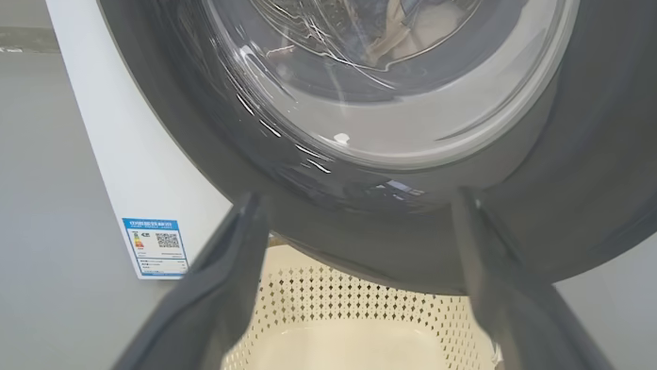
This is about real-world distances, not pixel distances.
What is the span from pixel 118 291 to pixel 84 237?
124mm

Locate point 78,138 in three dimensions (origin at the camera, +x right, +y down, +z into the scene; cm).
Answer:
(-45.2, -8.6, 87.5)

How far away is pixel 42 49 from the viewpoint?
43.67 inches

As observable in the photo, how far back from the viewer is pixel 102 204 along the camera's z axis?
2.516 feet

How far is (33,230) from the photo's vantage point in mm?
744

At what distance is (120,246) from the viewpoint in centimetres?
71.8

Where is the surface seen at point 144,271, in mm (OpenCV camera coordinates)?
(-239, 111, 652)

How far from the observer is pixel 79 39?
0.42 m

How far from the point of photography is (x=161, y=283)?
677 millimetres

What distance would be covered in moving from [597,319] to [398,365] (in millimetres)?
277

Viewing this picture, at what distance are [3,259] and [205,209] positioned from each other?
35.2cm

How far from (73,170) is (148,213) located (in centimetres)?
33.9

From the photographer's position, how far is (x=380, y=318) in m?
0.62

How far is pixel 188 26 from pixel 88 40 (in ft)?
0.35

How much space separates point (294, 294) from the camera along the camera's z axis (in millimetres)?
598

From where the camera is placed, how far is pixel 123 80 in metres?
0.45

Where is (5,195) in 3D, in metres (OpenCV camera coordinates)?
(-0.514, 0.015, 0.786)
